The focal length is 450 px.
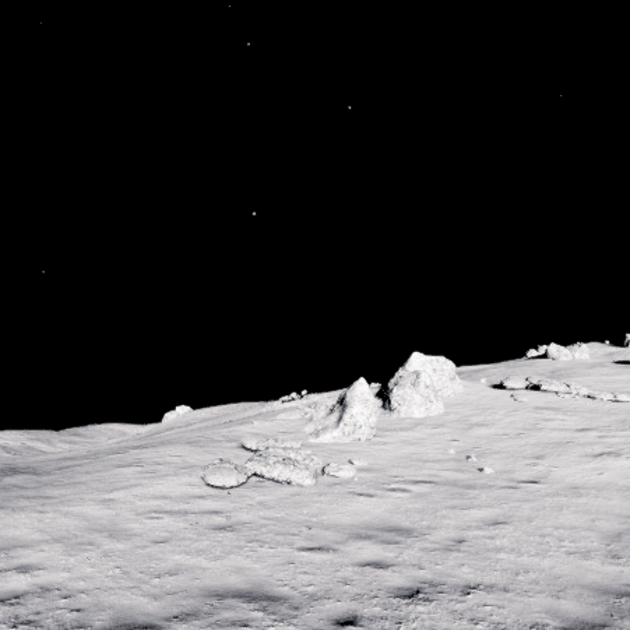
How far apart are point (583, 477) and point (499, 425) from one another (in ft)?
18.3

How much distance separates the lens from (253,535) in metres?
8.45

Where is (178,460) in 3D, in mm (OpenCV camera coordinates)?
(-4752, 5123, 14577)

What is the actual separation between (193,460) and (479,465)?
31.2 ft

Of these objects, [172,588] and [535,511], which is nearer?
[172,588]

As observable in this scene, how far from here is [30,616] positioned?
509cm

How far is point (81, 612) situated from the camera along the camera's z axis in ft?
17.3

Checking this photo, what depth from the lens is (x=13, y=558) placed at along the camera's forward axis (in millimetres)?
6910

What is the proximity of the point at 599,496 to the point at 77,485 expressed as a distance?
1419 cm

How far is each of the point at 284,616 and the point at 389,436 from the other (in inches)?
514

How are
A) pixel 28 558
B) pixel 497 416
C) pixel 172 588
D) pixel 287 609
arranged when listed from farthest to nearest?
pixel 497 416 > pixel 28 558 > pixel 172 588 > pixel 287 609

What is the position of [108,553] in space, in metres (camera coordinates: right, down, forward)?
(-3.70, 4.31, 7.24)

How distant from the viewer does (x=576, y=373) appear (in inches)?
1940

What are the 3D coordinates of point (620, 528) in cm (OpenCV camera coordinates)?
(630, 453, 942)

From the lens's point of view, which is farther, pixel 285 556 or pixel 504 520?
pixel 504 520

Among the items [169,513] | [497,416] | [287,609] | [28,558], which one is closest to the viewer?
[287,609]

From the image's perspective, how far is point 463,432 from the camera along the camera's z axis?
18188mm

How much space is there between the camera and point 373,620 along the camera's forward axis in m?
5.52

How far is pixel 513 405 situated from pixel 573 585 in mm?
15100

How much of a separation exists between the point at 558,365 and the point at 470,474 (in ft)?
182

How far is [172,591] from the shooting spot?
6.02 m

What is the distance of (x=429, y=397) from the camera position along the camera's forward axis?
20.5 m
